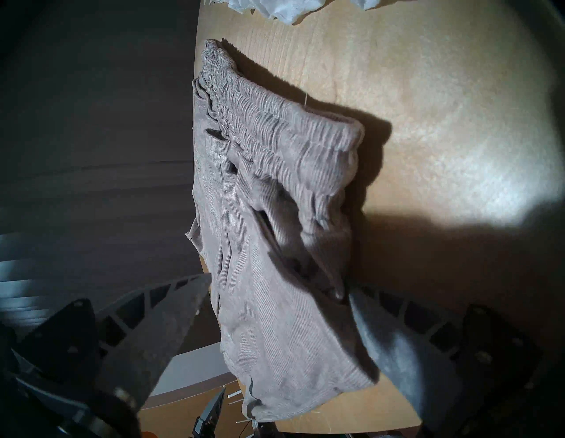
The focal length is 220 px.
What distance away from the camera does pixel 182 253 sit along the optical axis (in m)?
1.553

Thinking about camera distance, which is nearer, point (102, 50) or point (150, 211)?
point (102, 50)

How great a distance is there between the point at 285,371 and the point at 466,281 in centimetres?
14.3

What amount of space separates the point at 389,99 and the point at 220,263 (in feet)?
0.996

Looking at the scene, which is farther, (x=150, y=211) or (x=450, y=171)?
(x=150, y=211)

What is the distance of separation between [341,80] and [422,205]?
2.75 inches

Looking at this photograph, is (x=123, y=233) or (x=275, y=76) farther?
(x=123, y=233)

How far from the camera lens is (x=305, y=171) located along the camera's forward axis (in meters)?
0.086

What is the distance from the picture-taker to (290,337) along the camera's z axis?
13.2cm

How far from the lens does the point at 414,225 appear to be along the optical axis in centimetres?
7.9

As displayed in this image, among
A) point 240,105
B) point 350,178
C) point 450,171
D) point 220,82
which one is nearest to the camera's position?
point 450,171

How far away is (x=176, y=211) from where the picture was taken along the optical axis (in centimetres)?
128.1

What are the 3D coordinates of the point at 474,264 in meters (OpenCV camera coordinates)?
(0.064, 0.015, 0.061)

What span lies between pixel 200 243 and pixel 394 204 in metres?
0.546

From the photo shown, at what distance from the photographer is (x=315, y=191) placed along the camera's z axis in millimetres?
87

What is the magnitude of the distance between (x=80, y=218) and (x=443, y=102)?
149.5cm

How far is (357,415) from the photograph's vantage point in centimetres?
11.9

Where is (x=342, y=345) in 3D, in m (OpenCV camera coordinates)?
(0.028, 0.057, 0.092)

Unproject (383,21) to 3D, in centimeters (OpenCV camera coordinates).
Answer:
(4.2, -8.0, 7.0)

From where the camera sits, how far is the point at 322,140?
0.259 feet

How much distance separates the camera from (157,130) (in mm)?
934

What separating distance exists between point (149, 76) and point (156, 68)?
0.040 metres

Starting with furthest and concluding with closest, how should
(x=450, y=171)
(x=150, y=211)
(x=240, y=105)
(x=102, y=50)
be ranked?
(x=150, y=211)
(x=102, y=50)
(x=240, y=105)
(x=450, y=171)
